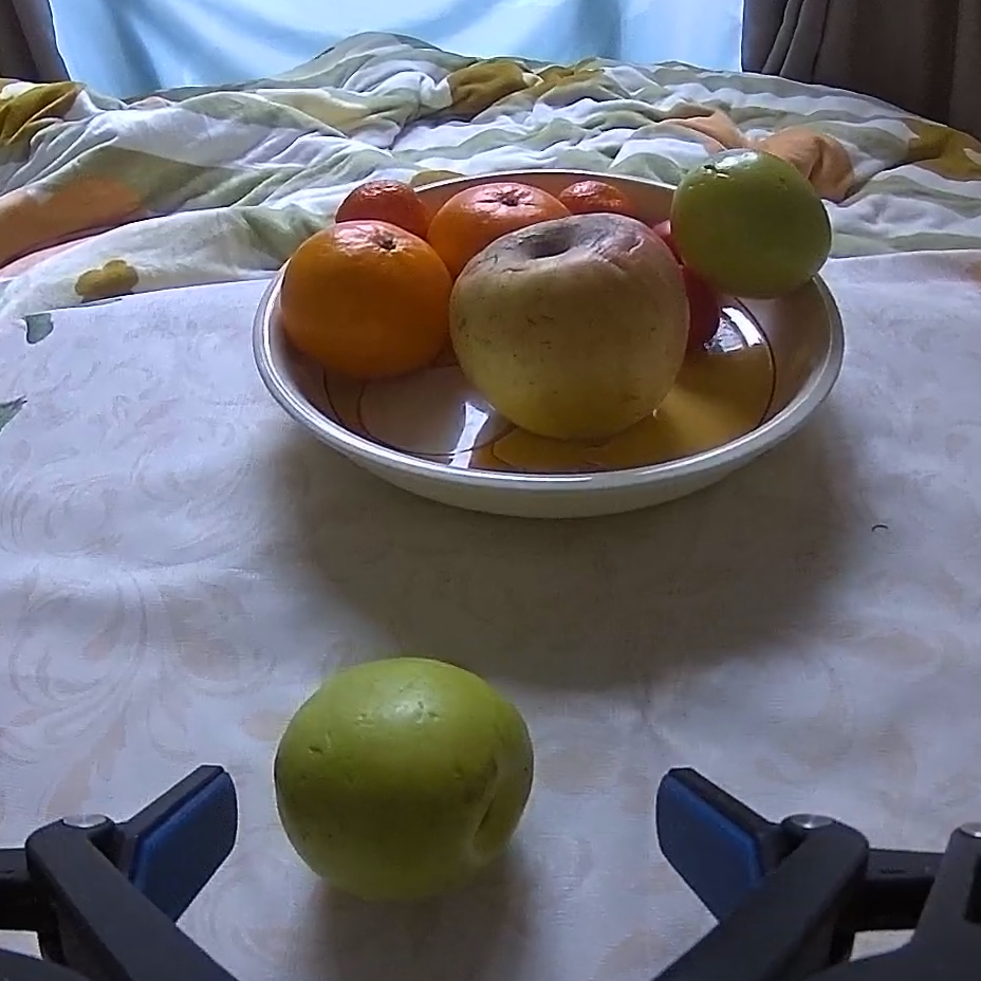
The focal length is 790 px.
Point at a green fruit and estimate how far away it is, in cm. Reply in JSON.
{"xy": [404, 776], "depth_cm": 12.1}
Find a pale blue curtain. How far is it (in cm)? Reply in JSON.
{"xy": [387, 5], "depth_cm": 113.5}
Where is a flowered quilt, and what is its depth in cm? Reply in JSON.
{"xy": [60, 186], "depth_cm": 72.9}
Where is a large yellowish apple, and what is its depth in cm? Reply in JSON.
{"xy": [567, 324], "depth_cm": 19.5}
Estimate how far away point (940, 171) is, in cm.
72.6
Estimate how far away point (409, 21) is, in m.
1.157
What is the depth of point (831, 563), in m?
0.205
